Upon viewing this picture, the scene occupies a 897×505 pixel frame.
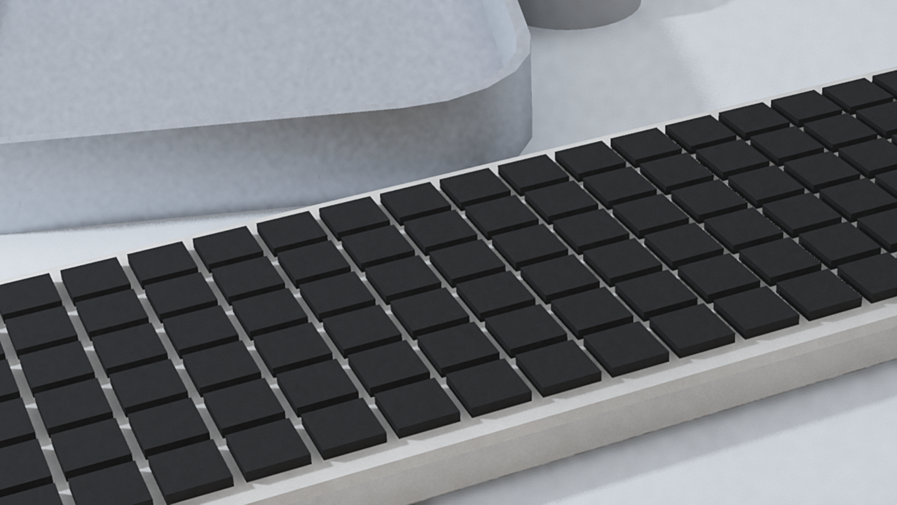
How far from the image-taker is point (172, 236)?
0.546 meters

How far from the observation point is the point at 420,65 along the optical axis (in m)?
0.638

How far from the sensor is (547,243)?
1.637 feet

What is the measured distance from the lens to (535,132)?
595 millimetres

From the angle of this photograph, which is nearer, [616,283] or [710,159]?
[616,283]

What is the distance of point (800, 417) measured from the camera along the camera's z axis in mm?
452

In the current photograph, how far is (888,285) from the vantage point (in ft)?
1.549

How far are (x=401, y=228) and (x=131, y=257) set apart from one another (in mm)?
77

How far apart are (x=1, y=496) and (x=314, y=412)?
0.075m

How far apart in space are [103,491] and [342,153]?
17.0cm

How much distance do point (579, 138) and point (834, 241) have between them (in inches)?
4.75

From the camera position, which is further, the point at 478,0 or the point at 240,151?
the point at 478,0

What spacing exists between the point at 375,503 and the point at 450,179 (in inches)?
5.46

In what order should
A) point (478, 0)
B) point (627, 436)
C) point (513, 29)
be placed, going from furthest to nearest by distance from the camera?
point (478, 0), point (513, 29), point (627, 436)

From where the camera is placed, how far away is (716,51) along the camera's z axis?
0.644m

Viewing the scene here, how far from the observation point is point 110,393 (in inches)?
17.73

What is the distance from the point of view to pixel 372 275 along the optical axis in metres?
0.488

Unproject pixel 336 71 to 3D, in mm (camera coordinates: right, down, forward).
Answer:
(-40, -64, 637)

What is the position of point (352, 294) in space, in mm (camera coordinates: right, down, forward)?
(-26, 11, 480)

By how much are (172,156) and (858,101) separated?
0.215 metres

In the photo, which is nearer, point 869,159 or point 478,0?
point 869,159

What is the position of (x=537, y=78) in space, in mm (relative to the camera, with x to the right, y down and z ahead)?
(31, -61, 631)

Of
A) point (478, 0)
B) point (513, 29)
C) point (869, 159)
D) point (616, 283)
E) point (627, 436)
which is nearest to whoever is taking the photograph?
point (627, 436)
